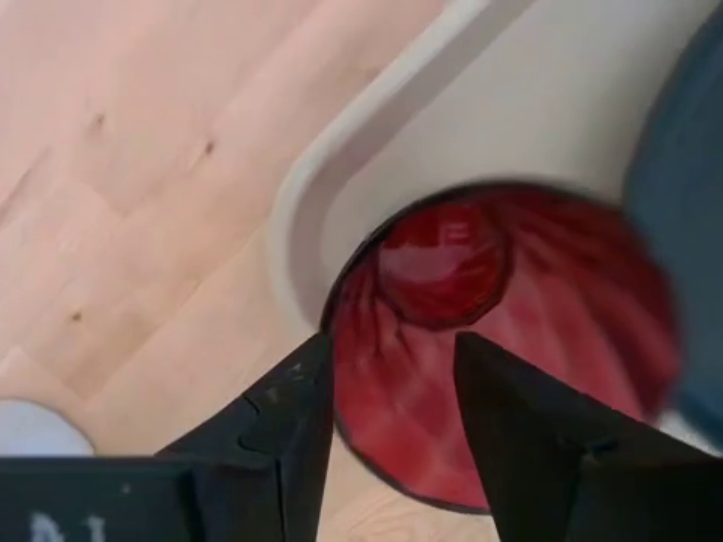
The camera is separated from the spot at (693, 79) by 202 millimeters.
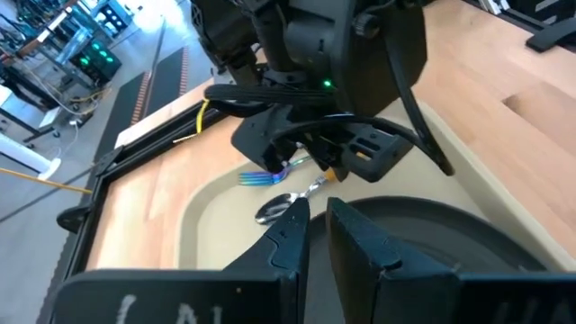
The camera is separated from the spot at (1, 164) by 3630 millimeters.
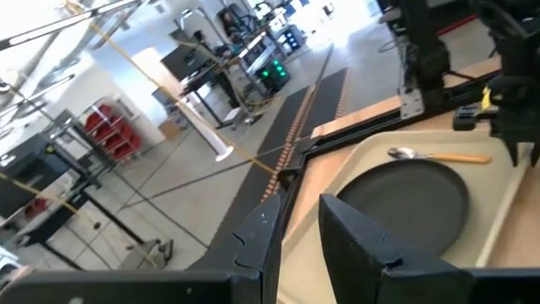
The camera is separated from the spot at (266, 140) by 3902 millimeters.
